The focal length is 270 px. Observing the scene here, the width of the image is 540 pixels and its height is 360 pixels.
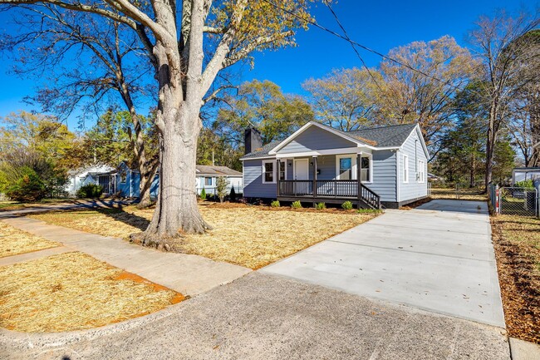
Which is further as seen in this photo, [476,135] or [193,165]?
[476,135]

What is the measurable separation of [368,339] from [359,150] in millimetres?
11061

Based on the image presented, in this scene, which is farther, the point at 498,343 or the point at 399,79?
the point at 399,79

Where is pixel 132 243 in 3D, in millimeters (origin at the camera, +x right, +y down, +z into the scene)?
(-3357, 1542, 6508)

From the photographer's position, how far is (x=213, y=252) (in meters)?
5.57

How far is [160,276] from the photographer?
13.8 feet

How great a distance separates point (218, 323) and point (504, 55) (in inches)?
1180

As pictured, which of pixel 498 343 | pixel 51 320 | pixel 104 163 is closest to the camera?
pixel 498 343

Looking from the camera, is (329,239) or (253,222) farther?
(253,222)

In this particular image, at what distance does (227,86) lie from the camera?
11.0 m

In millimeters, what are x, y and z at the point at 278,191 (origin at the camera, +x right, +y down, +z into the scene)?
(500, 667, 15289)

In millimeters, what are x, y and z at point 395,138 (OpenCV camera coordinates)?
(6392, -2124, 13625)

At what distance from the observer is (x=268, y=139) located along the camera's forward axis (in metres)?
33.5

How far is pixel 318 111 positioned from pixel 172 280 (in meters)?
28.4

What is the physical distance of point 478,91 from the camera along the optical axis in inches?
1036

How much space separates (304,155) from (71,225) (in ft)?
34.4

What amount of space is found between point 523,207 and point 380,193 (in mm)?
5871

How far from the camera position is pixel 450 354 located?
2258 mm

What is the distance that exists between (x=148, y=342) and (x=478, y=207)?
15.9 m

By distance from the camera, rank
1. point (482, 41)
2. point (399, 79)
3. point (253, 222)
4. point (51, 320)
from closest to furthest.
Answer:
point (51, 320)
point (253, 222)
point (482, 41)
point (399, 79)

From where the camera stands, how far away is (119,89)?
1515cm

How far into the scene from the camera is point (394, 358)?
7.23 feet

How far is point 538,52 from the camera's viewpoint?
1945 cm
